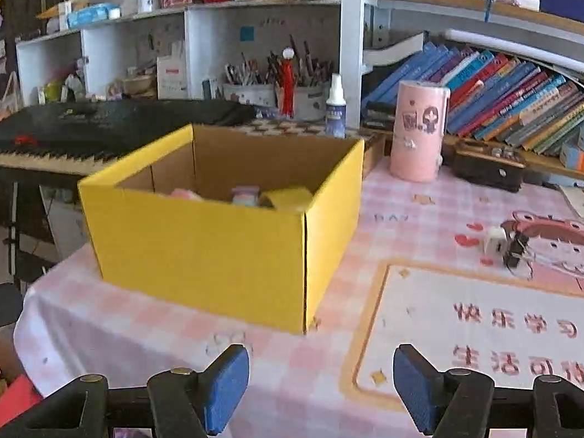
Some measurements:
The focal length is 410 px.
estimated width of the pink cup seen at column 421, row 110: 3.2 inches
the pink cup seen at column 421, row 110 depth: 23.8 inches
